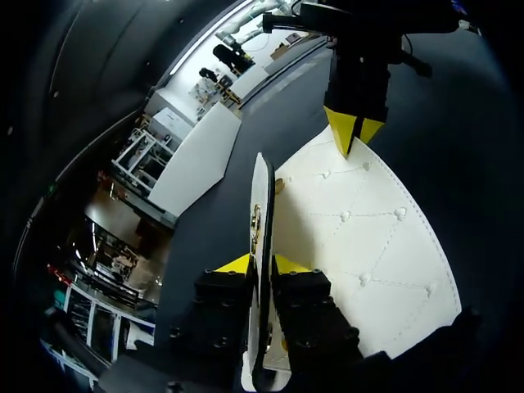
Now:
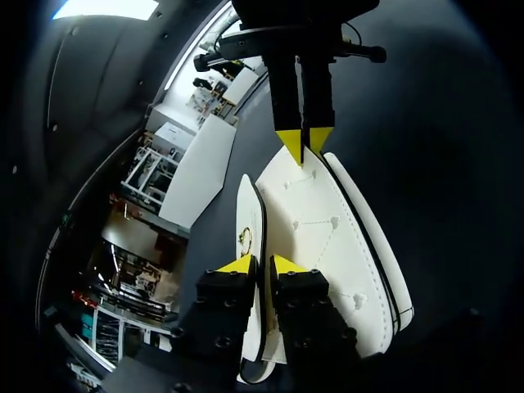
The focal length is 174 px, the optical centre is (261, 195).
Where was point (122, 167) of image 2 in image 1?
[115, 145]
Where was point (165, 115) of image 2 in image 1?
[166, 100]
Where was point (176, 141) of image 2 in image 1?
[173, 128]
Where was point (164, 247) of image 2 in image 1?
[145, 233]
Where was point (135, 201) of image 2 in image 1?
[123, 181]
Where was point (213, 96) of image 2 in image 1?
[216, 88]
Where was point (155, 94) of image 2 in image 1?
[159, 77]
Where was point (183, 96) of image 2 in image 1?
[187, 84]
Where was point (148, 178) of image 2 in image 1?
[139, 161]
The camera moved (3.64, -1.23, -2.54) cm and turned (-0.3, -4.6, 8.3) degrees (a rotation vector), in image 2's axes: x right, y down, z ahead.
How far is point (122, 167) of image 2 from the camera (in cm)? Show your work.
In image 1: (115, 145)
Lens distortion: too large to triangulate
Estimated depth ≈ 346.7 cm
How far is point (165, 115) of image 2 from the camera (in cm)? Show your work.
In image 1: (166, 100)
Lens distortion: too large to triangulate
Estimated depth ≈ 450.2 cm
